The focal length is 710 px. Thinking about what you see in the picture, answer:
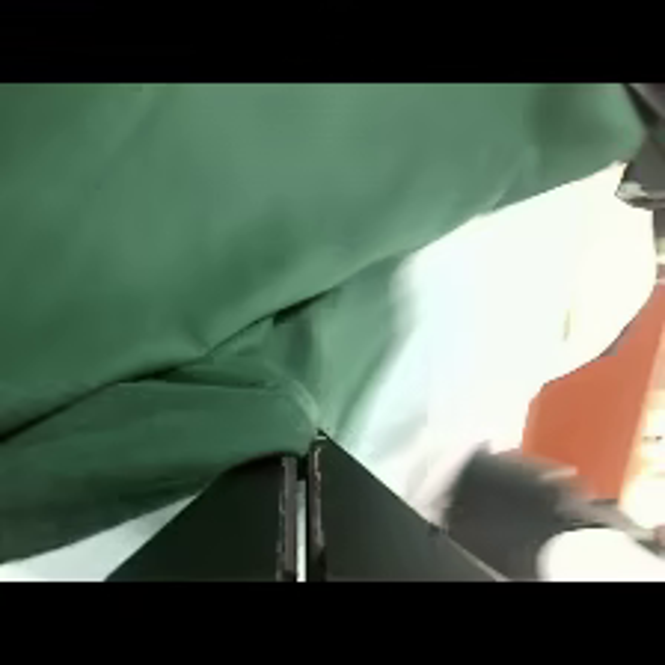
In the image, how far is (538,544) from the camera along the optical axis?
0.511 meters

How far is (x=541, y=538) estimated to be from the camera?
1.697ft

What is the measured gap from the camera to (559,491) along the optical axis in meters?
0.543

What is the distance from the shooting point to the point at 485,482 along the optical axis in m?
0.564

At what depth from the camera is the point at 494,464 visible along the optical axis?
574mm
